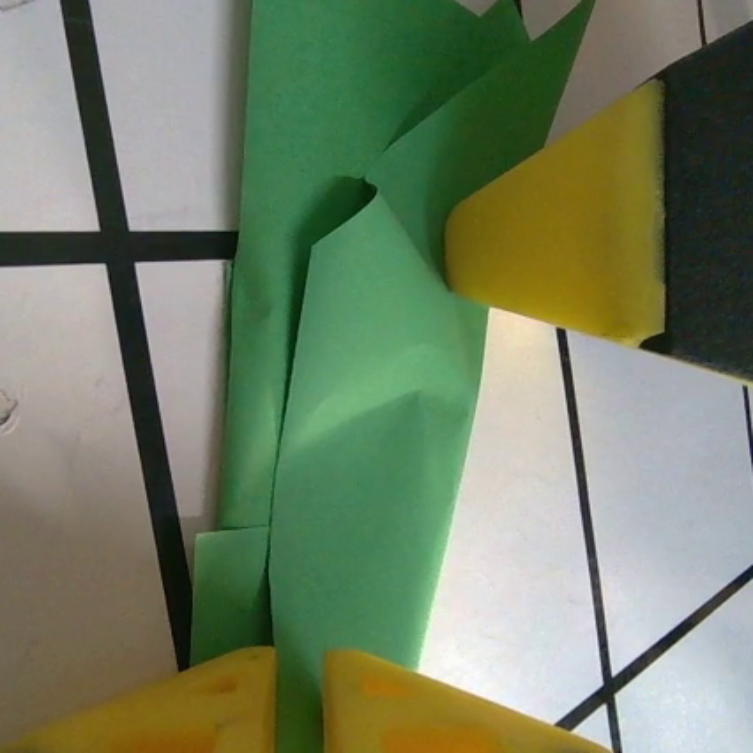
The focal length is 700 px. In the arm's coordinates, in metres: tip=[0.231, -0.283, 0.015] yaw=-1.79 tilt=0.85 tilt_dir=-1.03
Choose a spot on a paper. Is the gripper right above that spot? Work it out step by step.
Paper: at (363, 469)
Where the gripper would land: (289, 680)
Gap right in the picture ≈ 0.015 m
Gap up in the picture ≈ 0.028 m
Picture right, in the arm's axes = (cos(yaw), sin(yaw)) = (cos(-1.79), sin(-1.79)) = (-0.217, -0.976)
Picture up, in the arm's axes = (-sin(yaw), cos(yaw)) = (0.976, -0.217)
Move = gap right · picture right + gap up · picture up = 0.015 · (-0.217, -0.976) + 0.028 · (0.976, -0.217) = (0.024, -0.021) m
Goal = tip + move = (0.231, -0.283) + (0.024, -0.021) = (0.255, -0.304) m
Distance to move = √(0.024² + (-0.021)²) = 0.032 m
Lined up (within 0.02 m)? 0.032 ≥ 0.02, so no
